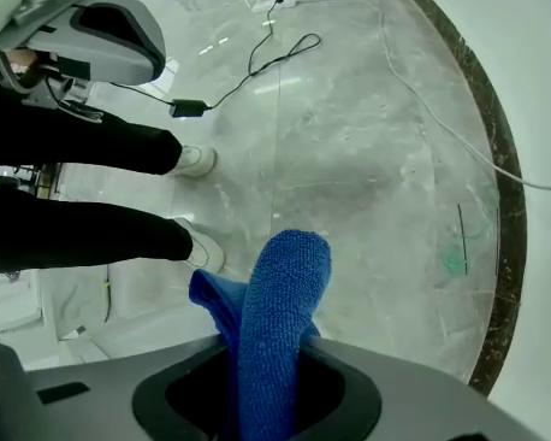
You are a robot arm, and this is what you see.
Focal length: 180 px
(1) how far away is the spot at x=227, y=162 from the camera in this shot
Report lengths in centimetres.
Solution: approximately 58.0 cm
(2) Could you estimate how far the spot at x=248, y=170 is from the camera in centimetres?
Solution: approximately 54.7 cm
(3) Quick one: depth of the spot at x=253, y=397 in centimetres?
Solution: approximately 5.1 cm
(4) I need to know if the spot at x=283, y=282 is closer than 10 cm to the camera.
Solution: yes
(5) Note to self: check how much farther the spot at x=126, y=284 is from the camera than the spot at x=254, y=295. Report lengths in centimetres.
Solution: approximately 60.9 cm
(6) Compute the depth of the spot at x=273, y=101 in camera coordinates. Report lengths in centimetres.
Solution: approximately 55.7 cm
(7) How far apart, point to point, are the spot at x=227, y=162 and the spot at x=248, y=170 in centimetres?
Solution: approximately 9.0 cm
